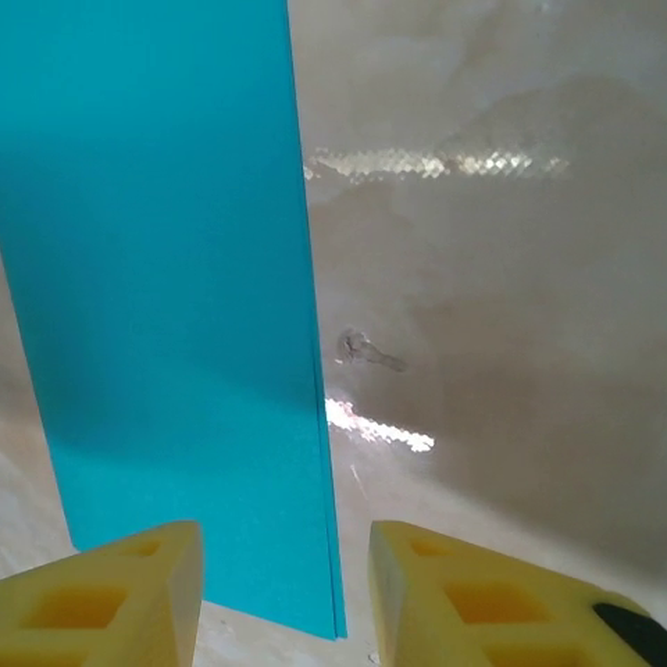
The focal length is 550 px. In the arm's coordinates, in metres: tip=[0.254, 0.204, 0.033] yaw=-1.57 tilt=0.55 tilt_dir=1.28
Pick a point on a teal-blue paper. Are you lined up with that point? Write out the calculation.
Teal-blue paper: pixel (136, 131)
Spot straight below the gripper: (349, 477)
Error right in the picture ≈ -0.050 m
Error up in the picture ≈ 0.069 m
Picture right, in the arm's axes = (cos(yaw), sin(yaw)) = (cos(-1.57), sin(-1.57)) = (0.001, -1.000)
Picture up, in the arm's axes = (-sin(yaw), cos(yaw)) = (1.000, 0.001)
Move = error right × picture right + error up × picture up = -0.050 × (0.001, -1.000) + 0.069 × (1.000, 0.001) = (0.069, 0.050) m
Target = tip + move = (0.254, 0.204) + (0.069, 0.050) = (0.323, 0.254) m
Distance to move = √(0.069² + 0.050²) = 0.085 m
Lined up (within 0.02 m)? 0.085 ≥ 0.02, so no
